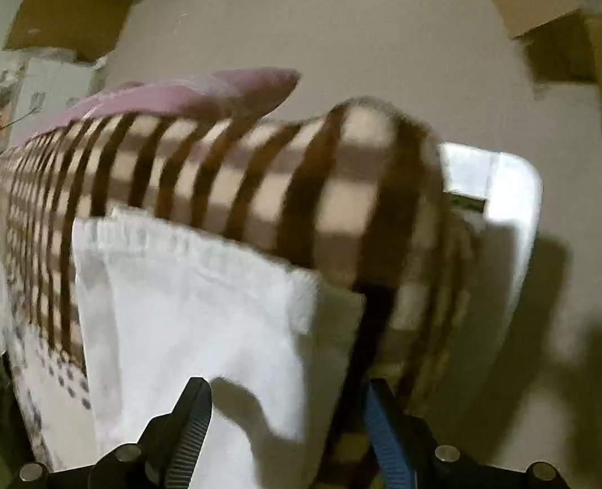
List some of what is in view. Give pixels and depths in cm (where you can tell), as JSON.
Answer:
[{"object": "brown checked blanket", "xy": [266, 175]}, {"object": "pink pillow", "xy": [188, 91], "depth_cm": 25.9}]

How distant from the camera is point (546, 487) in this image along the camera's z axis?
0.048m

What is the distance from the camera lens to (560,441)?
0.256 m

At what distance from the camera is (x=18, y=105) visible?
0.977 meters

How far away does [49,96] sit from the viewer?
1087mm
